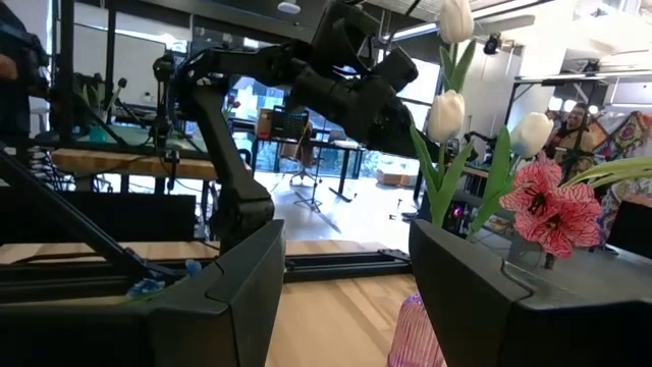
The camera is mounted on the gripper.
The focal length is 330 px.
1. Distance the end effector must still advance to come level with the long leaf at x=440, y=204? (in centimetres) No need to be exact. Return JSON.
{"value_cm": 21}
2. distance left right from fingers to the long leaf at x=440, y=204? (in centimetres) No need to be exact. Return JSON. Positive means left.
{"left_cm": -11}
